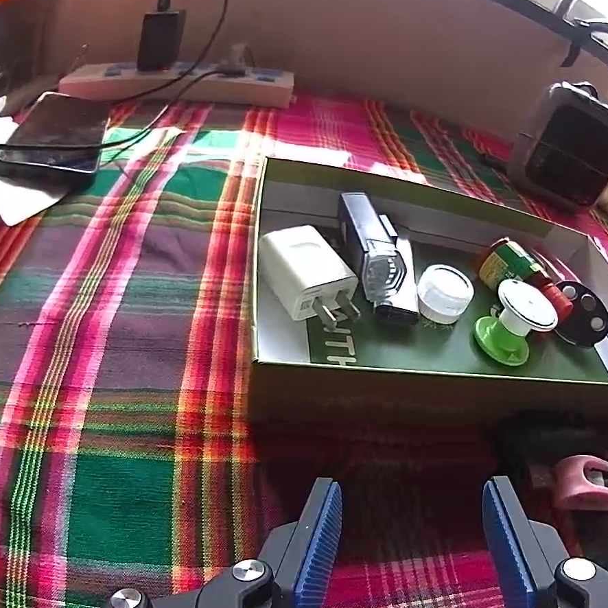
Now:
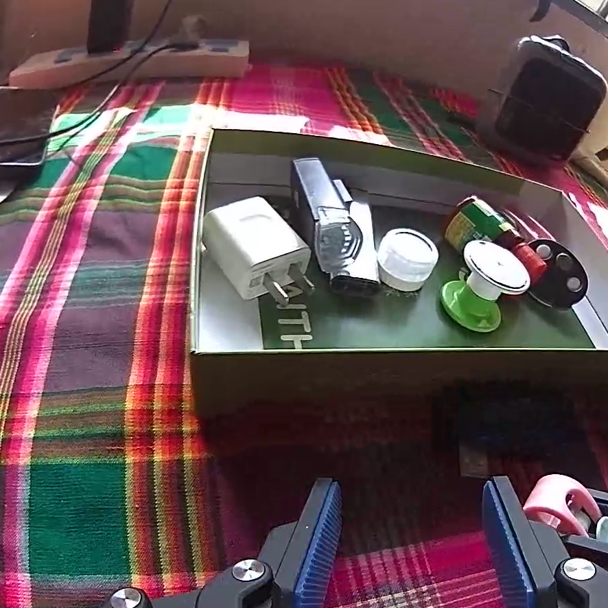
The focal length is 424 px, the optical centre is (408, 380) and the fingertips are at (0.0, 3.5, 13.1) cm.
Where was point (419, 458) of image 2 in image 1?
[452, 478]
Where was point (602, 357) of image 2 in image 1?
out of view
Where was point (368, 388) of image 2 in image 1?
[406, 408]
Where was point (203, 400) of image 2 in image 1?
[256, 408]
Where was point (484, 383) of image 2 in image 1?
[513, 411]
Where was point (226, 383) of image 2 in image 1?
[281, 393]
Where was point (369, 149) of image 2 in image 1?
[409, 188]
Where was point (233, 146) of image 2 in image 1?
[285, 175]
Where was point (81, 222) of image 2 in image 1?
[134, 233]
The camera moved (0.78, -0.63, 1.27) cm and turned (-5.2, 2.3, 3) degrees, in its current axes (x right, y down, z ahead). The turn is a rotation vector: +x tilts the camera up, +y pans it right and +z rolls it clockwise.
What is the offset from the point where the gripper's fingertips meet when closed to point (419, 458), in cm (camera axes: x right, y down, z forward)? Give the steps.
Match in image 1: (452, 478)
Lens distortion: small
Without the rotation = (452, 478) rotated by (5.2, -2.3, -3) degrees = (438, 436)
Parallax in y = 436 − 458 = -22 px
Pixels from centre = 436 − 380 = 56 px
Depth = (focal length × move down − pixels from centre × move ahead) / parallax = (424 × (-0.63) − 56 × 1.27) / (-22) = (-267.12 − 71.12) / (-22) = -338.24 / (-22) = 15.4 cm
Right of the camera = (x − centre x) × depth / focal length = (419 − 408) × 15.4 / 424 = 0.4 cm
Down from the camera = (y − centre y) × depth / focal length = (458 − 380) × 15.4 / 424 = 2.8 cm
From the fingertips = (right, down, depth) − fingertips = (0.4, 2.8, 15.4) − (0.0, 3.5, 13.1) = (0.4, -0.7, 2.3) cm
Between the fingers? no
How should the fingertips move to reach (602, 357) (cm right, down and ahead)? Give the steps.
Match in image 1: out of view, so can't triangulate
Depth by eye ≈ 18.4 cm
Right of the camera ≈ 9.1 cm
Down from the camera ≈ -1.1 cm
From the fingertips = (right, down, depth) − fingertips = (9.1, -1.1, 18.4) − (0.0, 3.5, 13.1) = (9.1, -4.6, 5.3) cm
Between the fingers? no
